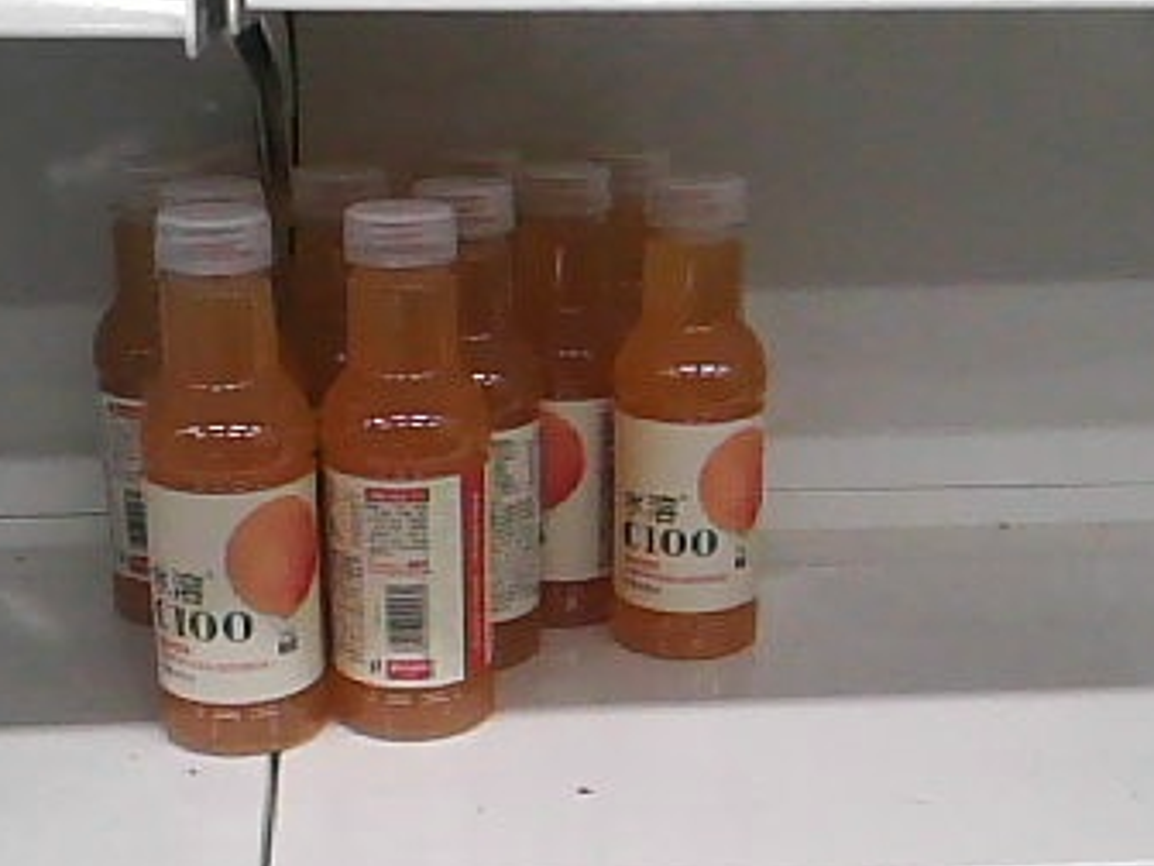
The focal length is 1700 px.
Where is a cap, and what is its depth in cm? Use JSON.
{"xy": [400, 235], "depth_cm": 59.4}
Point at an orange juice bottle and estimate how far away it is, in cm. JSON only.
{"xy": [406, 410], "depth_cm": 60.9}
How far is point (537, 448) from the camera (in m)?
0.69
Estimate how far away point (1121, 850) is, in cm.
58.1
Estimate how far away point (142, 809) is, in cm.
60.2
